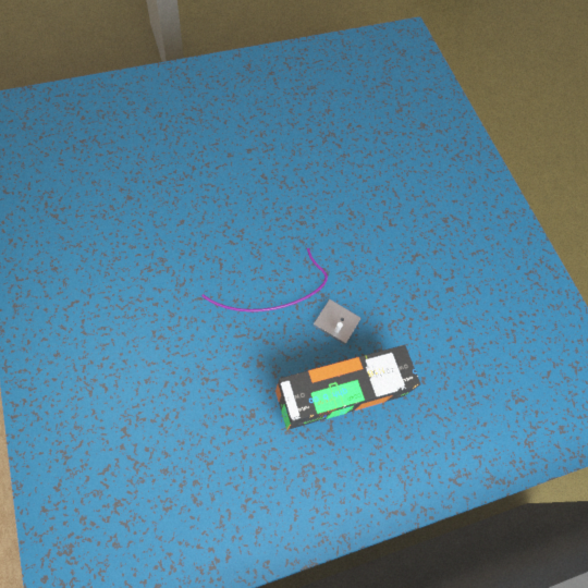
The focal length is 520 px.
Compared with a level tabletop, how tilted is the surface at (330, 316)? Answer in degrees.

0

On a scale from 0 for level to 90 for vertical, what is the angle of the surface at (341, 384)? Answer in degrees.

0

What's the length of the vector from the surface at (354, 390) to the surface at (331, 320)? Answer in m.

0.185

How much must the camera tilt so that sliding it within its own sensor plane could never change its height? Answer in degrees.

24

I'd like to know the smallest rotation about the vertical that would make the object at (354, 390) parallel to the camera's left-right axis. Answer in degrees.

17

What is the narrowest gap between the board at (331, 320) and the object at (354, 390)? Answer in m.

0.052

